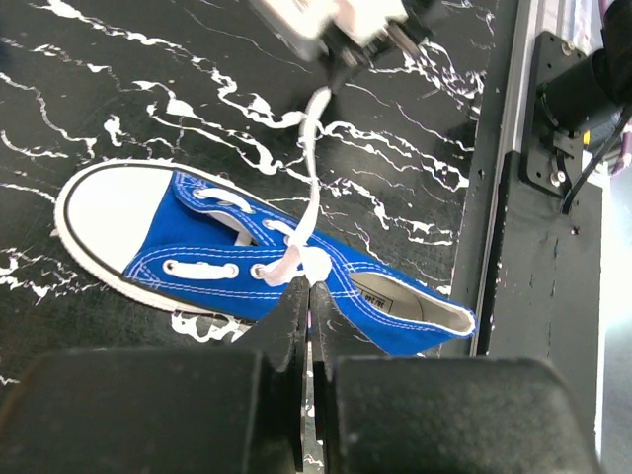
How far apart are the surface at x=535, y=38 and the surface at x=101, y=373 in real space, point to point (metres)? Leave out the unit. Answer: 0.541
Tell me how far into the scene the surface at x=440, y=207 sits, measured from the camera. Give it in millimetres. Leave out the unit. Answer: 341
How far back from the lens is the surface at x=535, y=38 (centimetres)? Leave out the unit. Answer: 43.5
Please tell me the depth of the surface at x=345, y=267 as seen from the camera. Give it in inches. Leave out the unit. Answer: 9.2
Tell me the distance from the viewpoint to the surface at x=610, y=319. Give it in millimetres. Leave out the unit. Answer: 370
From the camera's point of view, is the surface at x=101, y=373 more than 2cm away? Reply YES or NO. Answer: YES
